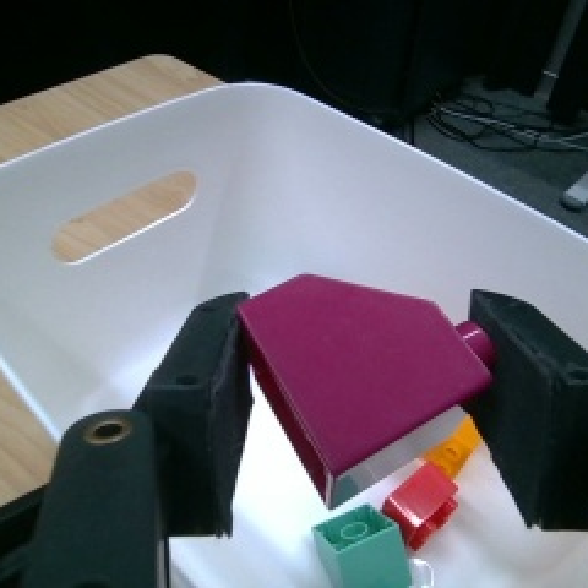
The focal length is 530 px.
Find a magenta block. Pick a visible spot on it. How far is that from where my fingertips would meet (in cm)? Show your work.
Where the fingertips would meet: at (357, 335), depth ≈ 11.2 cm
Magenta block: at (361, 368), depth ≈ 8.5 cm
Forward = object depth − fingertip depth = 8.5 − 11.2 = -2.7 cm
Right of the fingertips ≈ -0.1 cm
Down from the fingertips ≈ 0.3 cm
Straight-line distance = √(forward² + right² + down²) = √((-2.7)² + (-0.1)² + 0.3²) = 2.7 cm
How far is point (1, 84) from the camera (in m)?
0.99
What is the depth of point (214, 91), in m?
0.26
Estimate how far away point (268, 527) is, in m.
0.26
